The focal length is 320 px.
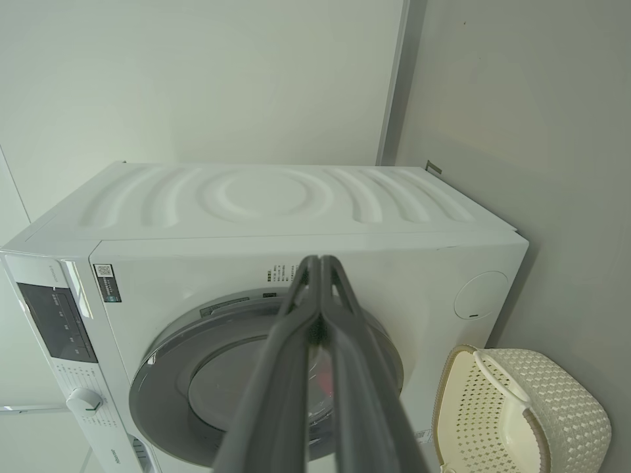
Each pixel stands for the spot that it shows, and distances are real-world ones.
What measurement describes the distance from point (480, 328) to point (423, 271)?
19.4cm

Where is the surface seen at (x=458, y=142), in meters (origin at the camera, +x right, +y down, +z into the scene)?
(0.336, -0.223, 0.783)

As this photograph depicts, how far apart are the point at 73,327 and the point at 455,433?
0.692m

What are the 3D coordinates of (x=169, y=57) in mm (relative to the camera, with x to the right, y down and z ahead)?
(-370, -454, 832)

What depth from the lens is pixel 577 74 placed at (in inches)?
19.30

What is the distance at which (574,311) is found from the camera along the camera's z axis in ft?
1.557

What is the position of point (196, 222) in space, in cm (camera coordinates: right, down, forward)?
(-18.5, -2.2, 49.7)

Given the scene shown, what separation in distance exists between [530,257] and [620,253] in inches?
5.80

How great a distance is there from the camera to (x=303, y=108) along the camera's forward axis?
37.16 inches

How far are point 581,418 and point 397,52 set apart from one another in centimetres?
92.3

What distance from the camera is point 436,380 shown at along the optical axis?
63.0cm

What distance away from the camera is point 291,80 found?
2.974ft

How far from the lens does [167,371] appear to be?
490mm

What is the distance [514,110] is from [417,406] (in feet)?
2.018

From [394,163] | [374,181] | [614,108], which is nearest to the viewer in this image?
[614,108]

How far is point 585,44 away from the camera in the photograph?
0.478 metres

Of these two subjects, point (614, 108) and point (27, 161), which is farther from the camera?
point (27, 161)

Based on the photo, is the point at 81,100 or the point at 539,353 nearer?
the point at 539,353

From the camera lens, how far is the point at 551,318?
511 mm

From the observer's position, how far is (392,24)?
89.2 centimetres

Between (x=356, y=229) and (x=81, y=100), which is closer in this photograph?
(x=356, y=229)

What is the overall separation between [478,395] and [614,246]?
0.334m

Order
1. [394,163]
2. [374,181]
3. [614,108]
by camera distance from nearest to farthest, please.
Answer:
1. [614,108]
2. [374,181]
3. [394,163]
